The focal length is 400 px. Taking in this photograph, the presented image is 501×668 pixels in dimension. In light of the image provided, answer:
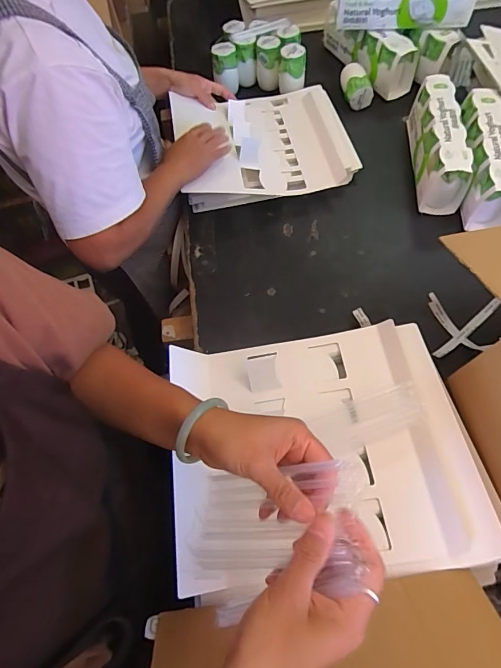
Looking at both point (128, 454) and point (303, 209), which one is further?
point (303, 209)

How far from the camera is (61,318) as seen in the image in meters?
0.347

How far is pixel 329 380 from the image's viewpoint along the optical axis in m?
0.509

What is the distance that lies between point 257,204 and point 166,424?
0.545 m

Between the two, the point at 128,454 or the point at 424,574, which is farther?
the point at 128,454

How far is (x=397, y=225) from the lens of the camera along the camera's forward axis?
733 millimetres

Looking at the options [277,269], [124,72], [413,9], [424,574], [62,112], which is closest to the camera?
[424,574]

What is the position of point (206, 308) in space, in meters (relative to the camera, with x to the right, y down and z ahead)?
(-0.075, -0.043, 0.675)

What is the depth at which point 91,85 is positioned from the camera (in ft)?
1.524

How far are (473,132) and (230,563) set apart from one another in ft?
2.610

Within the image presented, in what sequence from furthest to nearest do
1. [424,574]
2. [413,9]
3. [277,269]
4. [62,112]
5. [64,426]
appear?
[413,9] > [277,269] > [62,112] > [424,574] > [64,426]

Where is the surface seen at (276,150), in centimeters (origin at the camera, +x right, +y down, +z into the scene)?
(5.2, -36.6, 79.4)

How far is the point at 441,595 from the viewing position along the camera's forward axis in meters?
0.372

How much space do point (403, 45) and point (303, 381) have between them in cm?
75.9

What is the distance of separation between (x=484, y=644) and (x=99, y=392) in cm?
39.9

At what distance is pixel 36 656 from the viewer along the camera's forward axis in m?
0.268

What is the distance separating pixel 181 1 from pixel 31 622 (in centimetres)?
155.3

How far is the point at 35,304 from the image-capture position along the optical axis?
32.5 cm

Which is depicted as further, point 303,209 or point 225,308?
point 303,209

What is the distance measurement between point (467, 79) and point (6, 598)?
1228mm

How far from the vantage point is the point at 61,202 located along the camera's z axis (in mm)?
503

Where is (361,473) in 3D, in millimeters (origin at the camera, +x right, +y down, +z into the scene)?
(127, 159, 455)

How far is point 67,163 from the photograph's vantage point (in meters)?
0.483
